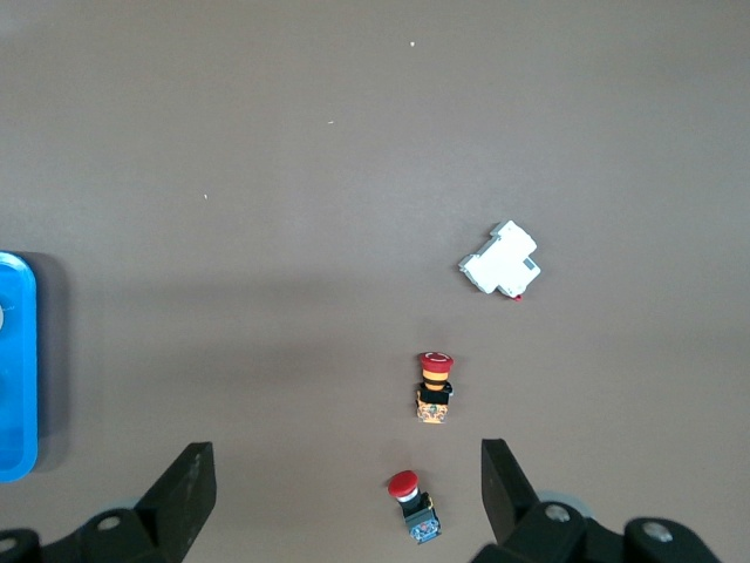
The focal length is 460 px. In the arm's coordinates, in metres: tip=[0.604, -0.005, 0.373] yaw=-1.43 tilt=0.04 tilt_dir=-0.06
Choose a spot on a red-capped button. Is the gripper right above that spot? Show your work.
Red-capped button: pixel (436, 363)
Going straight down, the gripper lands at: (363, 309)
Gap right in the picture ≈ 0.084 m
Gap up in the picture ≈ -0.058 m
Picture right, in the arm's axes = (cos(yaw), sin(yaw)) = (cos(-1.43), sin(-1.43)) = (0.140, -0.990)
Picture up, in the arm's axes = (-sin(yaw), cos(yaw)) = (0.990, 0.140)
Move = gap right × picture right + gap up × picture up = 0.084 × (0.140, -0.990) + (-0.058) × (0.990, 0.140) = (-0.046, -0.091) m
Goal = tip + move = (0.604, -0.005) + (-0.046, -0.091) = (0.558, -0.096) m
Length of the move = √((-0.046)² + (-0.091)²) = 0.102 m
Lined up (within 0.02 m)? 0.102 ≥ 0.02, so no
